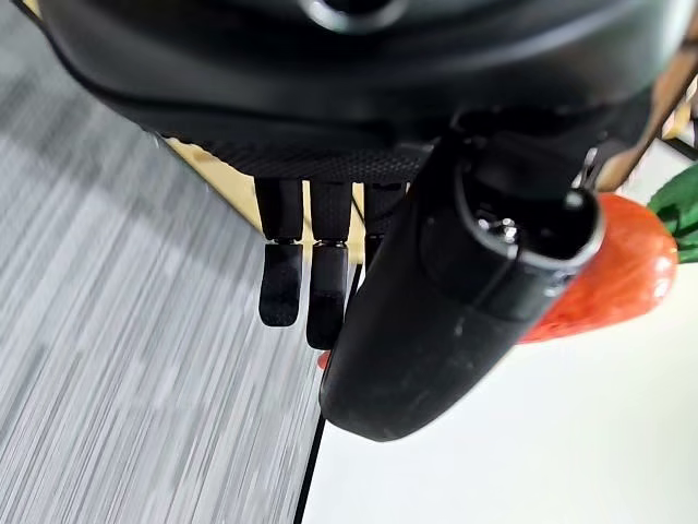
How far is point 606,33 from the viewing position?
3.8 centimetres

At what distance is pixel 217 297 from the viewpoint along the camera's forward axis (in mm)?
1022

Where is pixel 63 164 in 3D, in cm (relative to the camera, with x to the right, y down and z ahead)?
(-57.4, -21.3, 62.5)

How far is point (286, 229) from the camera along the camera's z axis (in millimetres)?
156

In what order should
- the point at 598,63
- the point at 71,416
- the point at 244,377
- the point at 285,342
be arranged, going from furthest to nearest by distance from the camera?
1. the point at 285,342
2. the point at 244,377
3. the point at 71,416
4. the point at 598,63

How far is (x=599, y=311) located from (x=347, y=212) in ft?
0.336

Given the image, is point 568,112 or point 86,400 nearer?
point 568,112

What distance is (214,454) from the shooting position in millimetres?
1070

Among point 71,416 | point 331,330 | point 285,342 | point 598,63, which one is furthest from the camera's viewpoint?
point 285,342

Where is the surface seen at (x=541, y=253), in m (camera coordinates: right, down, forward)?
(0.025, -0.003, 0.048)

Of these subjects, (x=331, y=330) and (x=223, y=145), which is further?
(x=331, y=330)

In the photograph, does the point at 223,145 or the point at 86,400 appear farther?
the point at 86,400

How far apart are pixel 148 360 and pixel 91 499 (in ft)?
0.978

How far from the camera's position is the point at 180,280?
88.6 cm

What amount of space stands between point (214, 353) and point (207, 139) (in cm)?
109.2

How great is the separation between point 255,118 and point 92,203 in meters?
0.840

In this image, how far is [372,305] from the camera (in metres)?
0.067

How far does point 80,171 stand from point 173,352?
0.471 metres

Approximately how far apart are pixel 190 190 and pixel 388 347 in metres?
0.983

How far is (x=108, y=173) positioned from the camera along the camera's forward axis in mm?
701

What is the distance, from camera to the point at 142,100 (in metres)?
0.050

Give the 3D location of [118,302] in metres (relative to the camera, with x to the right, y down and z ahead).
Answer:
(-0.553, 0.059, 0.742)

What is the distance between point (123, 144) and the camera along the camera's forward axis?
0.725m
